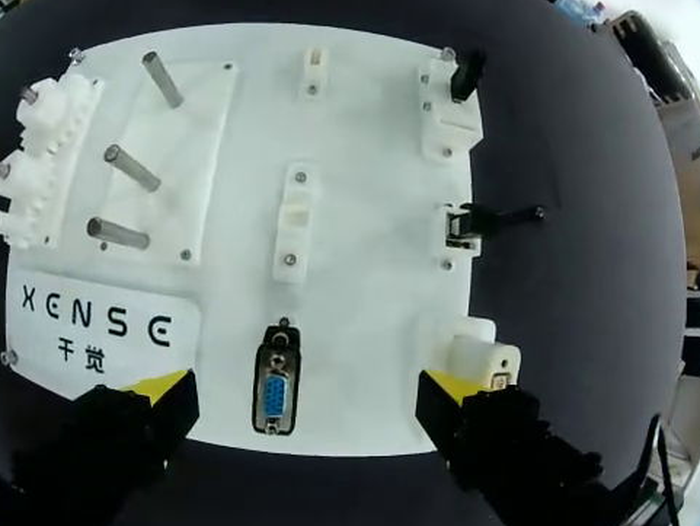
Measured from the camera, is the printed label at column 92, row 335 farther than pixel column 523, row 340? Answer: no
Could you estimate how far the white socket board at column 352, row 147 is from the camera? Answer: Its depth is about 15.4 cm.
Report the point-to-point distance between the black plug at column 463, row 73 and the white socket board at column 352, row 147. Answer: It comes to 7.2 cm.
So how far away from us is pixel column 156, row 303 in this picture? Answer: Estimated at 12.9 cm.
If I drew a straight line from pixel column 224, row 359 to the printed label at column 92, row 335, how long would it be? Answer: Just about 8.0 cm.
So how far away from us is pixel column 271, row 181 in this picture? Answer: I'd say 14.5 cm.
Could you work out the distance between pixel column 220, row 292 and pixel column 156, row 303? Answer: roughly 3.5 cm
How far from the camera would you say the black plug at column 463, row 73 is? Answer: 12.5 cm, roughly.
